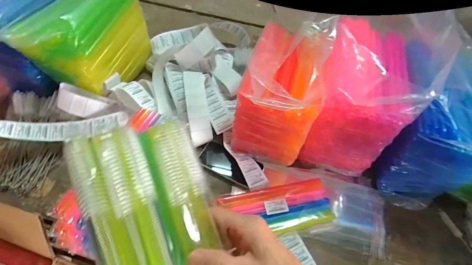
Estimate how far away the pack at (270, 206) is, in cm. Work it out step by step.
Edges: (217, 203), (322, 182)
Physical size ≈ 24.0 cm
Apparent size = sqrt((322 - 217)^2 + (203 - 182)^2) = 107 px
Focal length ≈ 270 px
Distance = focal length * physical size / apparent size = 270 * 24.0 / 107 = 60.6 cm
